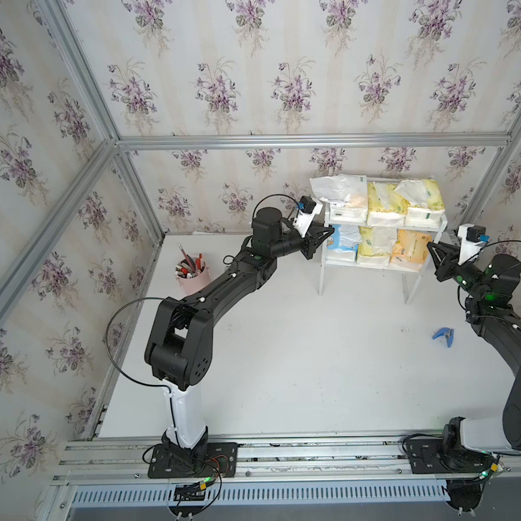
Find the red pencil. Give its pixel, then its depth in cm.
(188, 257), 99.4 cm
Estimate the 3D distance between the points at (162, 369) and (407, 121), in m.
0.922
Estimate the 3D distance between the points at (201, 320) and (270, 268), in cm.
23.0
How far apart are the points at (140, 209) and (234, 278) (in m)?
0.708
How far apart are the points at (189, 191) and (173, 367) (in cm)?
75.5
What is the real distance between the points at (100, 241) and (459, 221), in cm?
124.6
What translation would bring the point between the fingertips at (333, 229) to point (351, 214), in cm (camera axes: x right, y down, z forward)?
3.8, -3.1, -5.7
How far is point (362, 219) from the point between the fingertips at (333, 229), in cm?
8.3
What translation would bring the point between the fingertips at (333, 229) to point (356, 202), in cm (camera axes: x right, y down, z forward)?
4.9, -6.1, -5.4
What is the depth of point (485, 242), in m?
0.685
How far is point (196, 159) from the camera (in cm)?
102.4
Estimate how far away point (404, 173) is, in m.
1.086
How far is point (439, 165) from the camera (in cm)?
107.0
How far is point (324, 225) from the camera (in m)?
0.803
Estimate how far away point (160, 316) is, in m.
0.512
